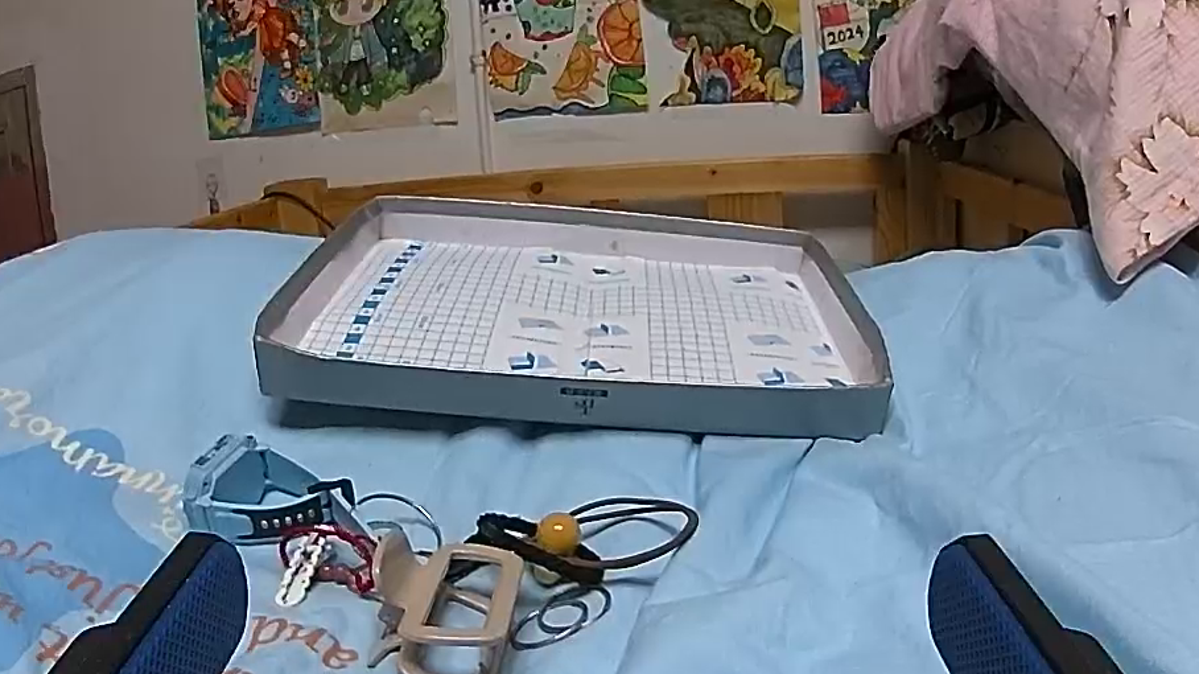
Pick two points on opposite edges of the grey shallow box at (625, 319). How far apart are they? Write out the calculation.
Actual size ≈ 37.6 cm
Edges: (274, 294), (881, 338)
Size in the image = sqrt((881 - 274)^2 + (338 - 294)^2) = 609 px
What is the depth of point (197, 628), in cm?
8.7
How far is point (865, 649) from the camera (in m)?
0.246
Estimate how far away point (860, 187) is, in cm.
124.2
